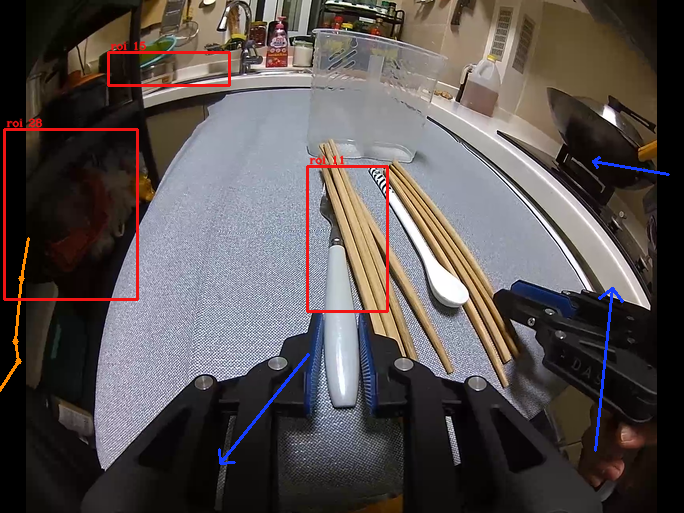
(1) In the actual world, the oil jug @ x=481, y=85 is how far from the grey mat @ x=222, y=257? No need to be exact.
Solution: Measured point to point, the oil jug @ x=481, y=85 and the grey mat @ x=222, y=257 are 94cm apart.
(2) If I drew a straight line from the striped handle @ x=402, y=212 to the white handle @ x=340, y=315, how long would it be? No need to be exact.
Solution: The actual distance between the striped handle @ x=402, y=212 and the white handle @ x=340, y=315 is close to 12cm.
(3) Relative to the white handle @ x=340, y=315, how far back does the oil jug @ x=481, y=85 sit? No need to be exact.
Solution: With the white handle @ x=340, y=315 set to zero depth, the oil jug @ x=481, y=85 sits at 47cm.
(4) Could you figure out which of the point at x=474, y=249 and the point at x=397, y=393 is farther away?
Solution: Checking the point at x=474, y=249 against the point at x=397, y=393, the farther from the camera turns out to be the point at x=474, y=249.
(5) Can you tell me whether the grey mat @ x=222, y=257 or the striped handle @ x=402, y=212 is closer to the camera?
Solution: Of the grey mat @ x=222, y=257 and the striped handle @ x=402, y=212, the lower depth value goes to the grey mat.
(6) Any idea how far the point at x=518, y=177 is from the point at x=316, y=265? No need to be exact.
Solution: Straight-line distance, the point at x=518, y=177 to the point at x=316, y=265: 35cm.
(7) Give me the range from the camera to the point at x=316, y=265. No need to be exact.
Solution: The distance from the camera to the point at x=316, y=265 comes out to 16cm.
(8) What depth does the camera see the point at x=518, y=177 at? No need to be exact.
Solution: The depth at the point at x=518, y=177 is 30cm.
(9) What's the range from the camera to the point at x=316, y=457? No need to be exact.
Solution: The estimated depth of the point at x=316, y=457 from the camera is 8cm.
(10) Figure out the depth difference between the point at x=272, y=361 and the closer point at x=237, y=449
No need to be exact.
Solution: The offset in depth of the point at x=272, y=361 relative to the point at x=237, y=449 is 4cm.
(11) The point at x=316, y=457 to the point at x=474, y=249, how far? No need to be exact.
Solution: Straight-line distance, the point at x=316, y=457 to the point at x=474, y=249: 20cm.
